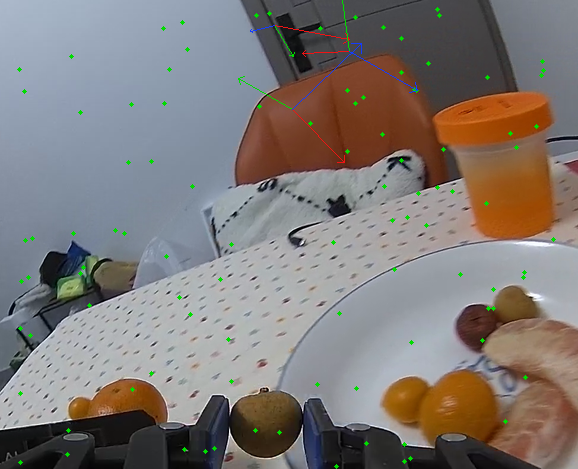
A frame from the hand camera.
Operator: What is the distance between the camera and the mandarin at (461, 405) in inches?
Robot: 6.6 inches or so.
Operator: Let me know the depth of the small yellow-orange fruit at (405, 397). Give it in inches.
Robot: Its depth is about 8.1 inches.
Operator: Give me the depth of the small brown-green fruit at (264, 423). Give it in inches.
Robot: 4.8 inches, roughly.
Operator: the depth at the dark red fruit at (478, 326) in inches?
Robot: It's 9.1 inches away.
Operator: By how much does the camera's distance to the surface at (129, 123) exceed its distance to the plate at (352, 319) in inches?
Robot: It's 57.5 inches farther away.
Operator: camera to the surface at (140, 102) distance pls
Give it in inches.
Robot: Roughly 67.0 inches.
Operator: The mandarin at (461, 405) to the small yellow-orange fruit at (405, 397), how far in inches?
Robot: Just about 1.6 inches.
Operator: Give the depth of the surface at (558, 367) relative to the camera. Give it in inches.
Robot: It's 6.7 inches away.
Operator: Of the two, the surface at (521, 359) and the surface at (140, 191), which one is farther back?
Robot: That's the surface at (140, 191).
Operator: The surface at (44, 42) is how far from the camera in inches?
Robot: About 63.0 inches.
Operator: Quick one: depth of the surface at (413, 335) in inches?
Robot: Roughly 10.5 inches from the viewpoint.
